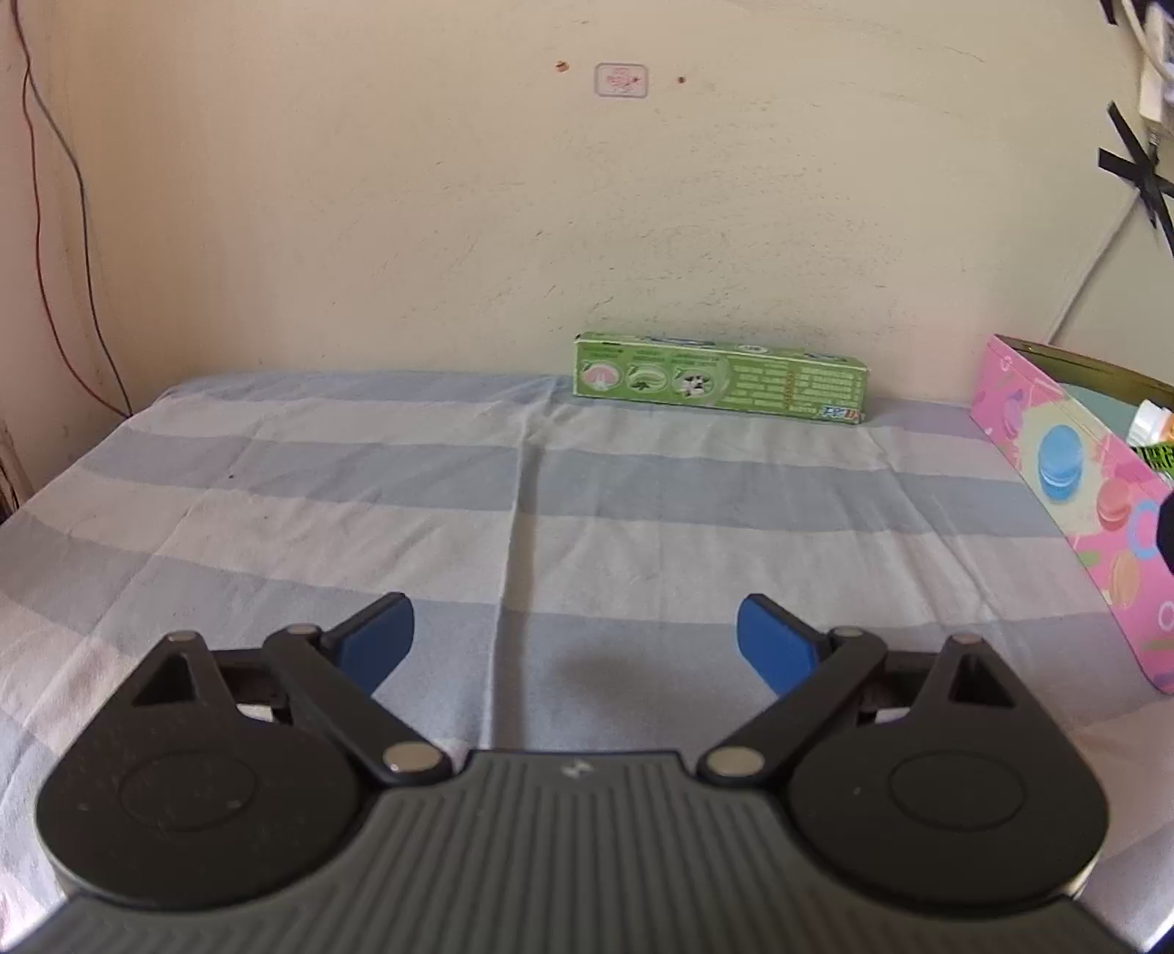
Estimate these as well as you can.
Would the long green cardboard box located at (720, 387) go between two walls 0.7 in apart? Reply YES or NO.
NO
